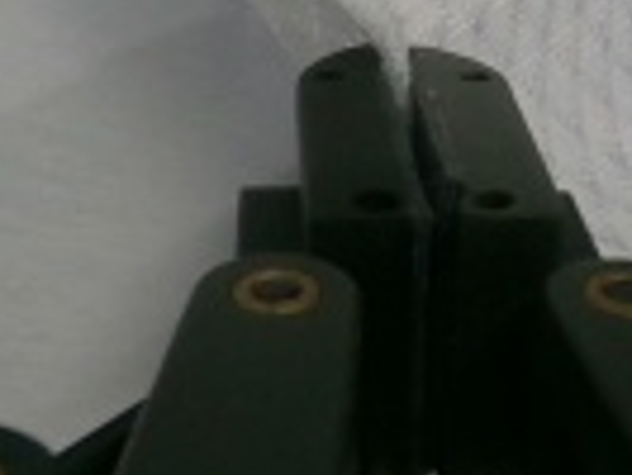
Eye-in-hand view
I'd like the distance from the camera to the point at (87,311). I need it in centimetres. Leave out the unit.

10.5

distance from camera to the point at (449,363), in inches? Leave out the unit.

3.4

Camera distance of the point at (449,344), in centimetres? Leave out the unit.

8.5

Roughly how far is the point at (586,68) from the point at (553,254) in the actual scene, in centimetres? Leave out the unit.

6.6

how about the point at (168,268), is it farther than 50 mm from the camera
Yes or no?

Yes.

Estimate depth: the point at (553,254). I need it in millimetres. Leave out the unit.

83

